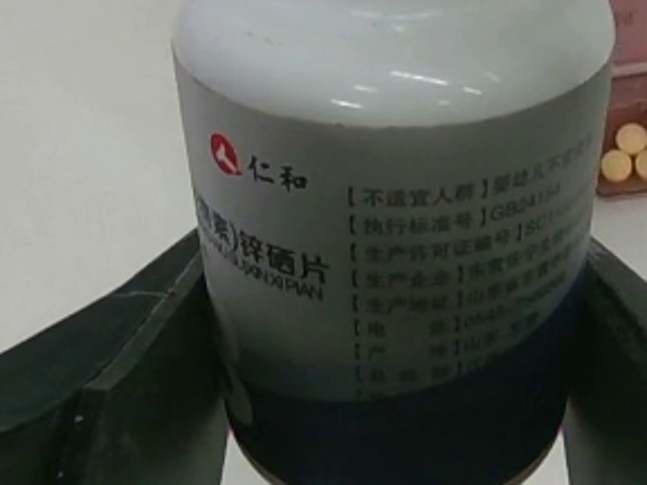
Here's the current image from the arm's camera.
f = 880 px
Input: Along the viewing direction, how far away is the surface at 90,129?
(A) 36 centimetres
(B) 53 centimetres
Output: (A) 36 centimetres
Input: Along the viewing direction, how far away is the surface at 468,459?
(A) 17 centimetres
(B) 11 centimetres
Output: (B) 11 centimetres
Input: Along the viewing direction, how far away is the surface at 547,468?
(A) 28 centimetres
(B) 13 centimetres
(C) 6 centimetres
Output: (A) 28 centimetres
Input: Along the viewing direction, how far away is the surface at 28,191?
(A) 36 centimetres
(B) 69 centimetres
(C) 19 centimetres
Output: (A) 36 centimetres
Input: Along the viewing direction, how far away is the surface at 418,5?
(A) 13 centimetres
(B) 5 centimetres
(C) 8 centimetres
(D) 20 centimetres
Output: (C) 8 centimetres
Input: Along the viewing direction, how far away is the surface at 331,209?
(A) 5 centimetres
(B) 9 centimetres
(C) 15 centimetres
Output: (B) 9 centimetres
